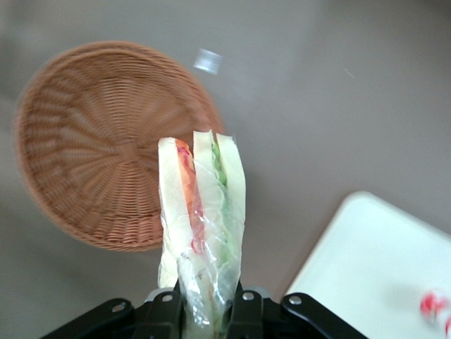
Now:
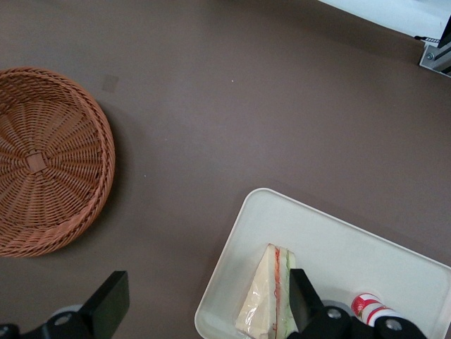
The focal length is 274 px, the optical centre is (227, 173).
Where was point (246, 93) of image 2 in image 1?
[363, 90]
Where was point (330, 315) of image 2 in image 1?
on the gripper
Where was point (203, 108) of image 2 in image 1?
[313, 103]
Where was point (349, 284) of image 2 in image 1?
[423, 283]
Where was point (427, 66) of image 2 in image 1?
out of view
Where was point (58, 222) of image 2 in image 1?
[151, 214]
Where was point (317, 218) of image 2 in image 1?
[408, 225]
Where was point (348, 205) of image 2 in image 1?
[440, 215]
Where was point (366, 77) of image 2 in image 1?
out of view
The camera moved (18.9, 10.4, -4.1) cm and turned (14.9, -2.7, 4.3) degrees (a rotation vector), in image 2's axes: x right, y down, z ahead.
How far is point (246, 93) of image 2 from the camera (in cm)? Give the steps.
Same point in image 1: (363, 90)
Lens distortion: small
With the camera's turn undone = (363, 90) rotated by (-14.9, 2.7, -4.3) degrees = (369, 153)
Shift in x = 369 − 246 = 123 px
Pixels from centre = 369 − 227 = 142 px
Depth = (focal length × move right − pixels from centre × move ahead) ÷ shift = (274 × 18.9 − 142 × (-4.1)) ÷ 123 = (5178.6 − (-582.2)) ÷ 123 = 5760.8 ÷ 123 = 46.8 cm
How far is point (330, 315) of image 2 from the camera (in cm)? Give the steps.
Same point in image 1: it moves with the camera, so can't triangulate
Estimated depth ≈ 10.1 cm
